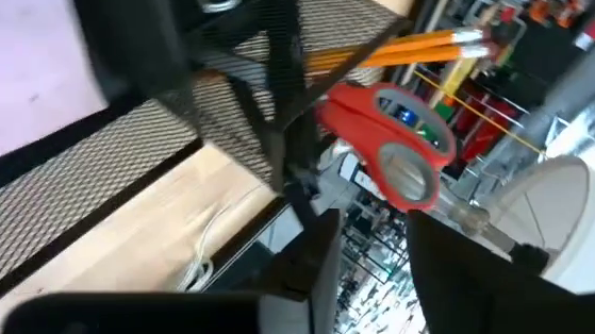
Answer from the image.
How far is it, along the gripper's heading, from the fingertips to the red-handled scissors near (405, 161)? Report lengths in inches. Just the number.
3.3
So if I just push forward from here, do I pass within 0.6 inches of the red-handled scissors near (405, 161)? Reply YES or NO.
NO
